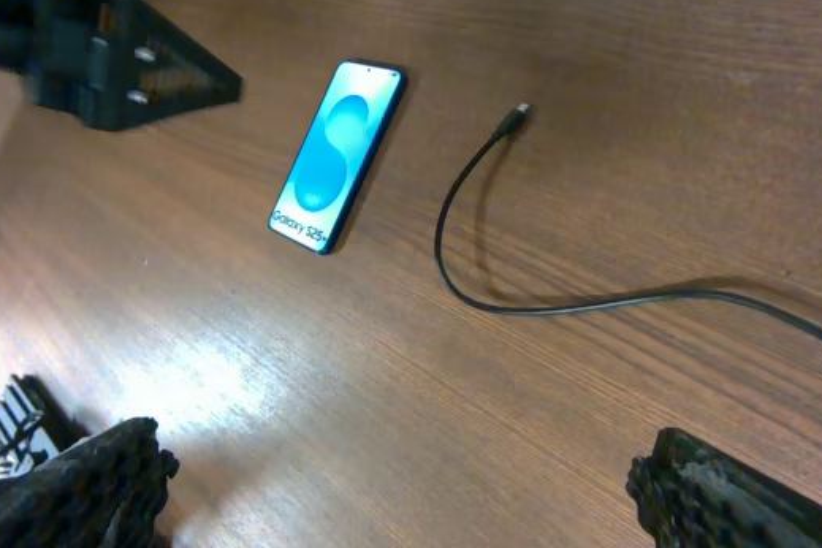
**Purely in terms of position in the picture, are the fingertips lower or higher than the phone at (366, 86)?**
Lower

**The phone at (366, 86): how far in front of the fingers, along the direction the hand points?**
About 0.373 m

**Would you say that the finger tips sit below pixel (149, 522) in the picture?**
No

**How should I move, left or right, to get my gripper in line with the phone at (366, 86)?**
Left

